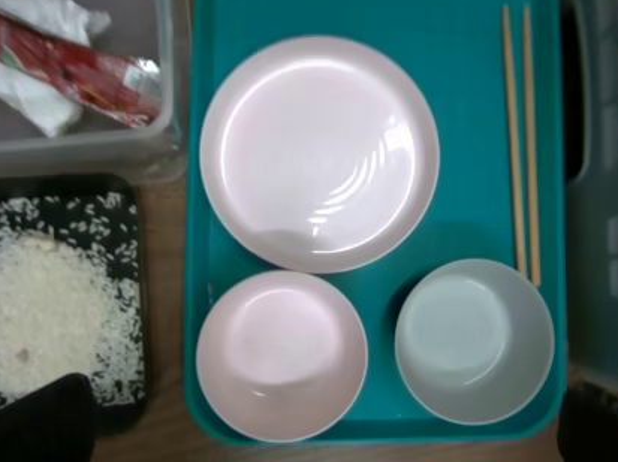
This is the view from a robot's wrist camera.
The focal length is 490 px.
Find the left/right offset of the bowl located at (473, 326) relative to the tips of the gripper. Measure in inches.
4.6 in right
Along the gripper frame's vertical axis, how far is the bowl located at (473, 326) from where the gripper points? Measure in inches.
6.8 in down
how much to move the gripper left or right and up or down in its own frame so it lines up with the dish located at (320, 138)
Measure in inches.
0.3 in left, 1.4 in down
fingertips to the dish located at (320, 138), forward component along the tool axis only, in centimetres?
31.4 cm
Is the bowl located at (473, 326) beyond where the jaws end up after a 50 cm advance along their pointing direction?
no
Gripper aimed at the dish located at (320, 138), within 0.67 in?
no
